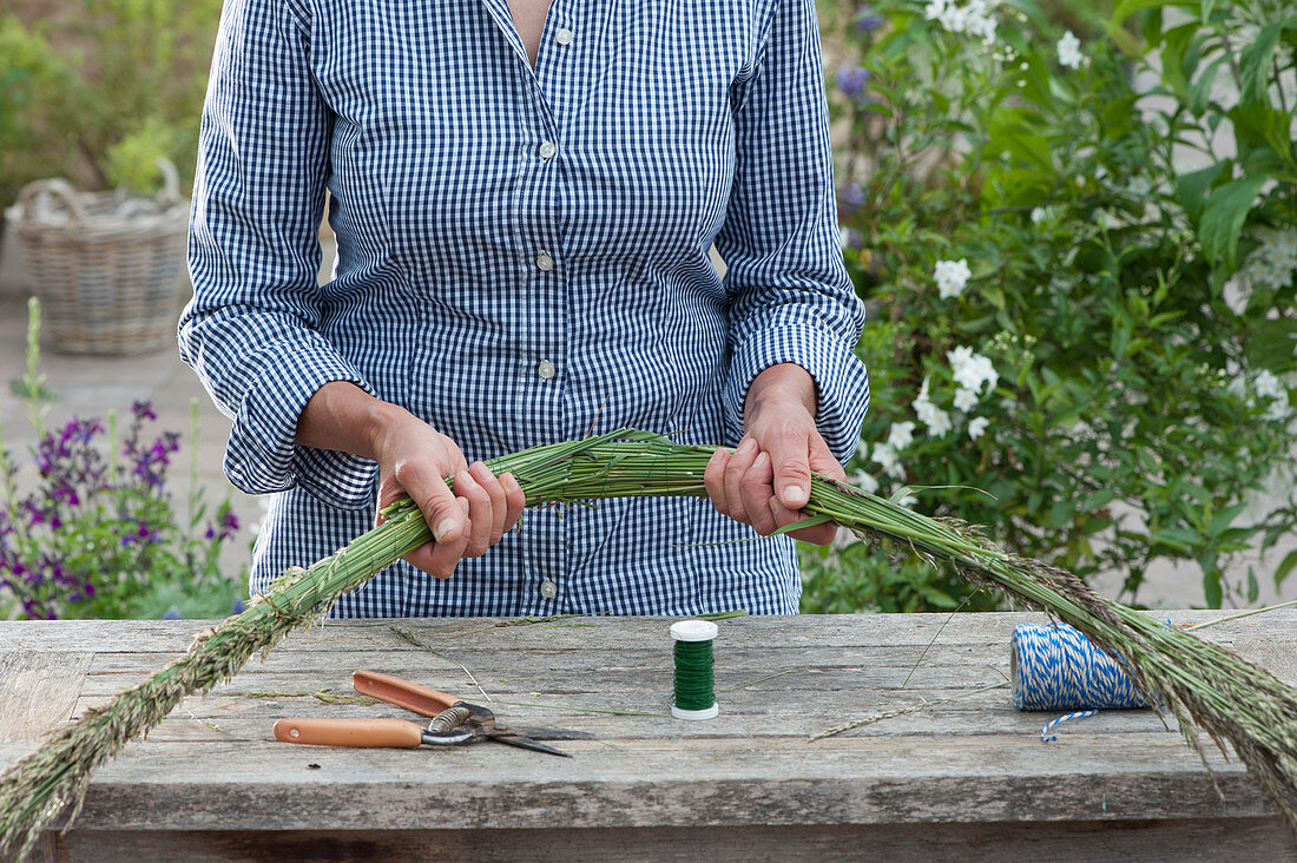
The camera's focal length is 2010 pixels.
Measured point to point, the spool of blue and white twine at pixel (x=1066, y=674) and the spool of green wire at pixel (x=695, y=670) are 22cm apart.
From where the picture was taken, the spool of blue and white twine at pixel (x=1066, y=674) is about 120cm away.
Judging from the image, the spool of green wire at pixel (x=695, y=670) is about 6cm long.
